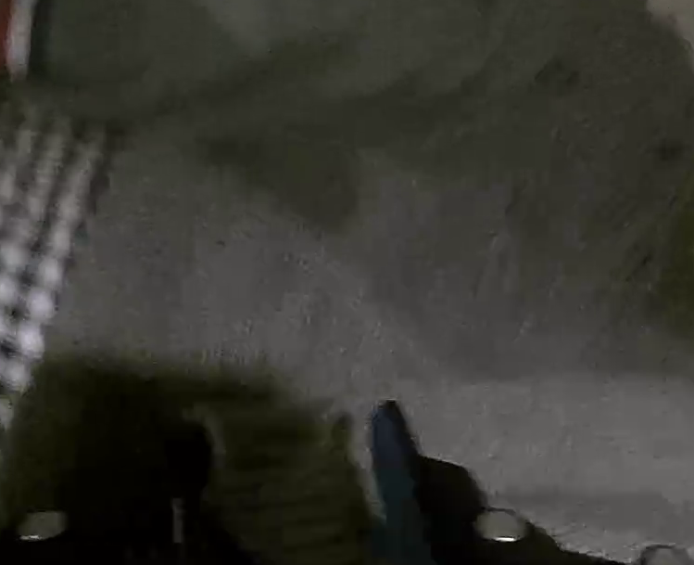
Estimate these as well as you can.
Would point (122,257) be more than 300 millimeters from the camera in this shot? Return a boolean. False
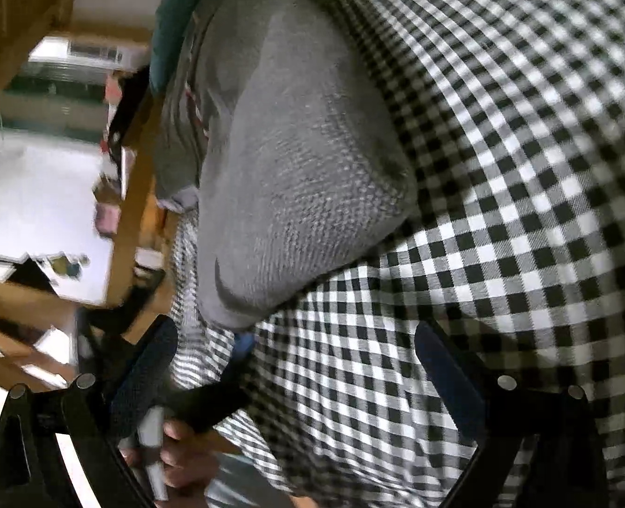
Would point (88,179) be more than 800 millimeters from the camera in this shot? Return a boolean. True
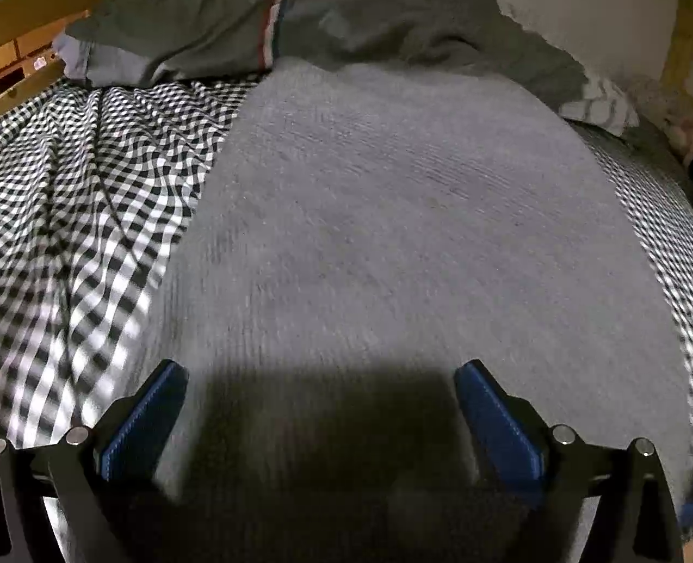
Would point (142,434) be more than 30 millimeters from the camera in this shot? Return a boolean. True
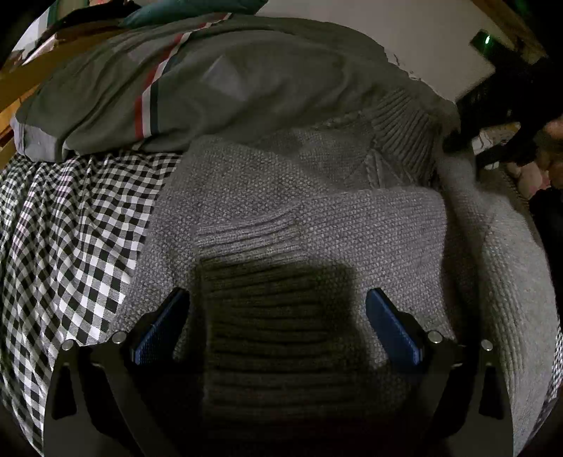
Would point (390,140) be more than 100 millimeters from the camera in this shot? Return a boolean. True
